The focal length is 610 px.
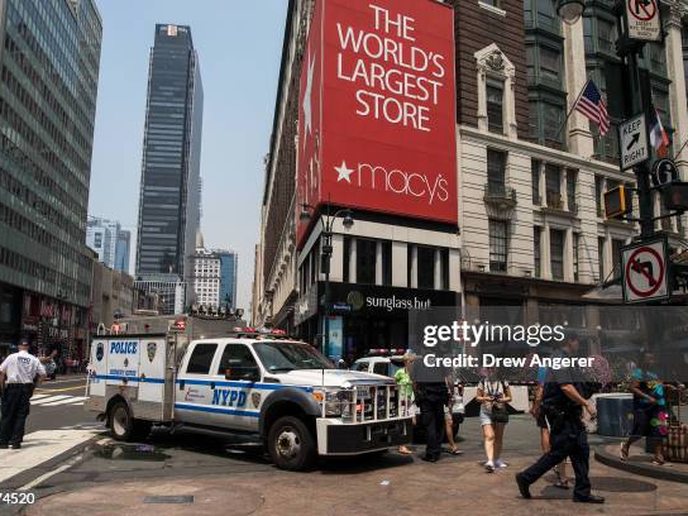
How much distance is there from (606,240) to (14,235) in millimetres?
55883

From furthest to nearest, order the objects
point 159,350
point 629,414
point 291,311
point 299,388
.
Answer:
point 291,311 > point 629,414 > point 159,350 > point 299,388

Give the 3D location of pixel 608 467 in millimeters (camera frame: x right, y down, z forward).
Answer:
(4425, 3496, 10201)

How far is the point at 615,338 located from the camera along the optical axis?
30222mm

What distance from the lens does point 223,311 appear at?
13.8 m

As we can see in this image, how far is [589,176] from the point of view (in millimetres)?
36028

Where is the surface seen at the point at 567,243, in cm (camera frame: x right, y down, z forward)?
(1263, -82, 3454)

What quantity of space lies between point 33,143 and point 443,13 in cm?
5328

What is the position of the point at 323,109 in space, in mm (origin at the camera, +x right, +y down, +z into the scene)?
(-981, -6983, 28586)

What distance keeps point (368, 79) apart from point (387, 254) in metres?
8.80

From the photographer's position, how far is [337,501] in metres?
7.52

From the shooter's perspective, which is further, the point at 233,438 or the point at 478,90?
the point at 478,90

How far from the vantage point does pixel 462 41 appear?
3368 cm

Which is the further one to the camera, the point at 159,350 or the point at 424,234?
the point at 424,234

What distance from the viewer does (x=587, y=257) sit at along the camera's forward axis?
35.0m

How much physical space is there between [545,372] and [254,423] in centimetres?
473

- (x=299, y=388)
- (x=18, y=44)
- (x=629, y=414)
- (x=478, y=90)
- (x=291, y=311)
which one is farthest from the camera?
(x=18, y=44)

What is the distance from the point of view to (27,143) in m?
65.8

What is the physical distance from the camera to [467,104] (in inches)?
1304

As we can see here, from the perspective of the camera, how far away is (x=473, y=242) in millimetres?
31729

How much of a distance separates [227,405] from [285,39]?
55.7m

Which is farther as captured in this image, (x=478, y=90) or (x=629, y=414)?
(x=478, y=90)

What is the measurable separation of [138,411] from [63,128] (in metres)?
77.8
